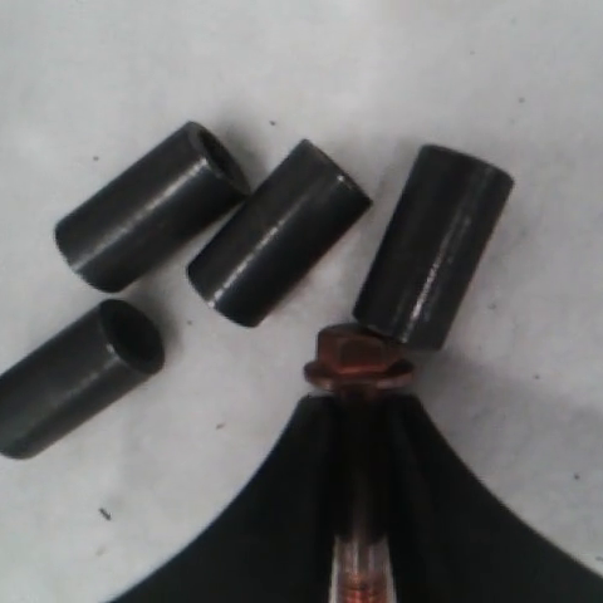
Quick check: width of the bolt at (361, 362)?
About 1.2 cm.
Please tell me how long the bolt at (361, 362) is.
Roughly 1.6 cm.
